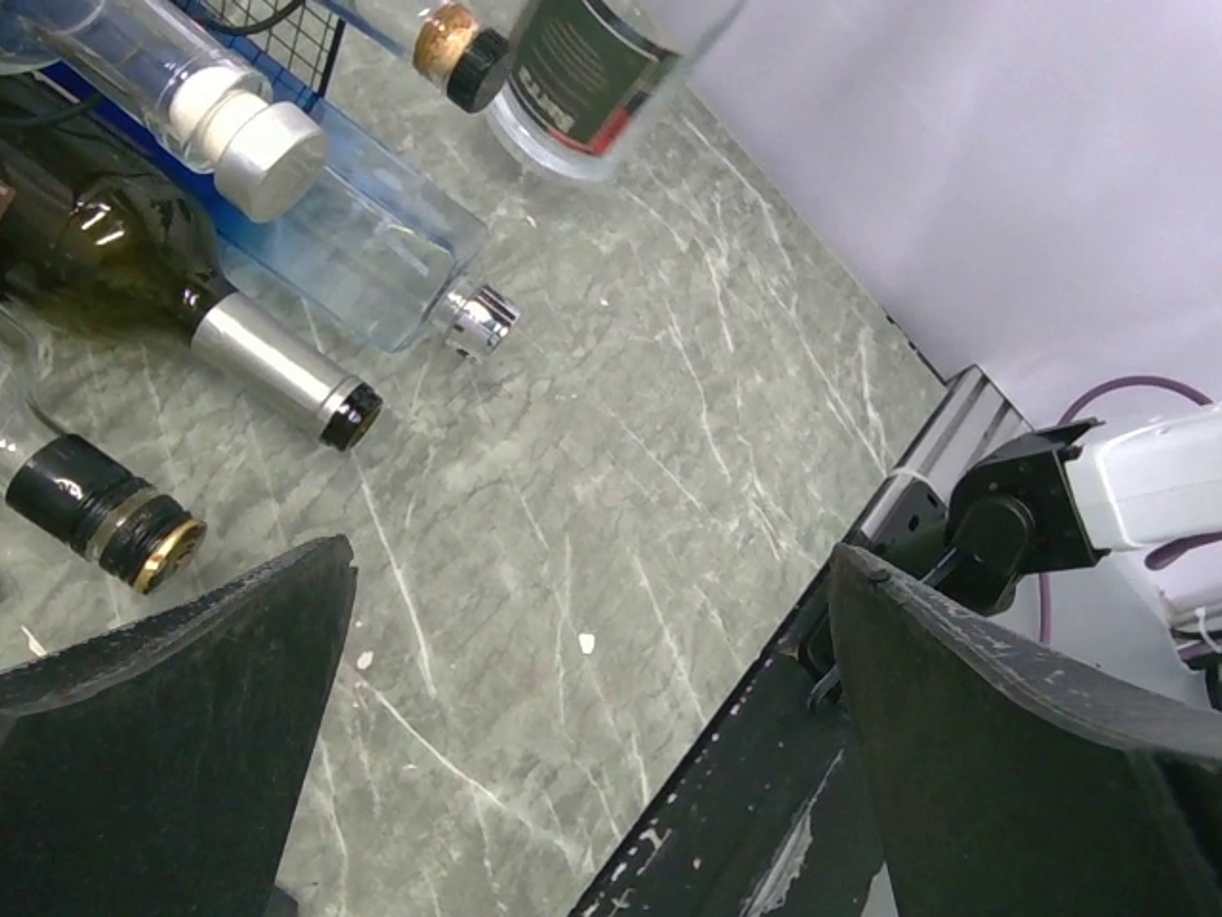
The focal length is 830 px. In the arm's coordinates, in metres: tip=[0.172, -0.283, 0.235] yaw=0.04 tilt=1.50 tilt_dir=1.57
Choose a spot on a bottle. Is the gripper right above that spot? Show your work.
Bottle: at (42, 205)
Going straight down, the gripper lands at: (299, 796)
Offset right in the picture ≈ -0.142 m
Offset up in the picture ≈ 0.157 m
Picture right, in the arm's axes = (cos(yaw), sin(yaw)) = (cos(0.04), sin(0.04)) = (0.999, 0.040)
Picture up, in the arm's axes = (-sin(yaw), cos(yaw)) = (-0.040, 0.999)
Move = offset right × picture right + offset up × picture up = -0.142 × (0.999, 0.040) + 0.157 × (-0.040, 0.999) = (-0.148, 0.151) m
Goal = tip + move = (0.172, -0.283) + (-0.148, 0.151) = (0.024, -0.132) m
Distance to move = √((-0.148)² + 0.151²) = 0.211 m
Lined up (within 0.02 m)? 0.211 ≥ 0.02, so no
